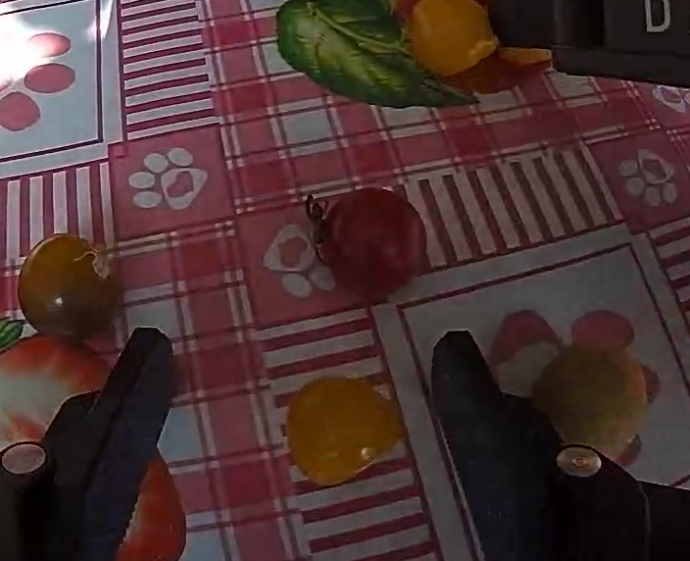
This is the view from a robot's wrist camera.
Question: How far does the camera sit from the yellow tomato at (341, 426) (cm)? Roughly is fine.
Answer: About 11 cm

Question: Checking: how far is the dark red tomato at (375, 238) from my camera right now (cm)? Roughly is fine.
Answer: About 12 cm

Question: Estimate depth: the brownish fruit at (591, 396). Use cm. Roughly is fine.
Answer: About 11 cm

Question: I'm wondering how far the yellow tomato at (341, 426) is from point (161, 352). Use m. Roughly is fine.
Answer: About 0.04 m

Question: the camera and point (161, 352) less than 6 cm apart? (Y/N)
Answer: N

